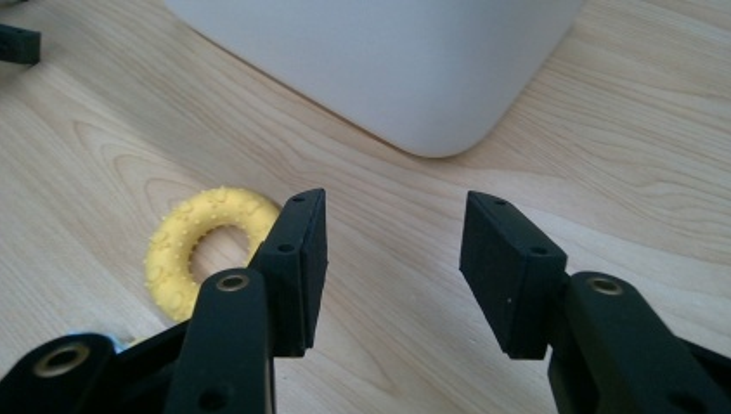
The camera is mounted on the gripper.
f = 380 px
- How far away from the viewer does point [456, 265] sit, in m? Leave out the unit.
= 0.183
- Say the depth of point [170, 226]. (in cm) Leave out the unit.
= 18.8
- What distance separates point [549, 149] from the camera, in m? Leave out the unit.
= 0.206
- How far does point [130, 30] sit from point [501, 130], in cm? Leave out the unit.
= 27.7
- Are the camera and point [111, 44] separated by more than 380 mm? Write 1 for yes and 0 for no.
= 0
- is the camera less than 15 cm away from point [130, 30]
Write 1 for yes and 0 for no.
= 0
